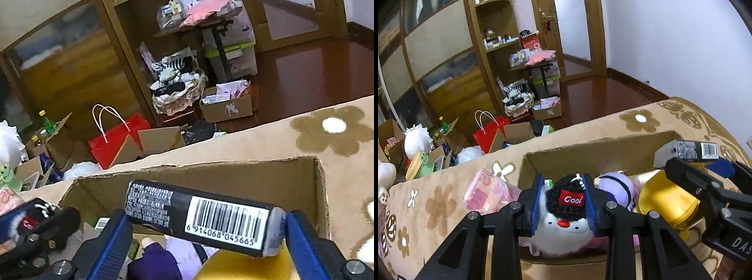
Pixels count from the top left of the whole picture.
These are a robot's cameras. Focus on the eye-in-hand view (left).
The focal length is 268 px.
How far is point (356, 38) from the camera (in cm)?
172.4
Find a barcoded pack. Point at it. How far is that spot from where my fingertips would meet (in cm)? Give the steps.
Where the fingertips would meet: pixel (211, 218), depth ≈ 12.9 cm
Barcoded pack: pixel (206, 219), depth ≈ 9.6 cm
Ahead = object depth − fingertip depth = 9.6 − 12.9 = -3.3 cm
Right of the fingertips ≈ -0.2 cm
Down from the fingertips ≈ -0.9 cm
Straight-line distance = √(ahead² + right² + down²) = √((-3.3)² + (-0.2)² + (-0.9)²) = 3.4 cm
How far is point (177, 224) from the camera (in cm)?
10.0
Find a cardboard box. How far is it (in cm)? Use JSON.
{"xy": [322, 200], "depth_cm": 15.3}
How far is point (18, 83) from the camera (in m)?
1.205
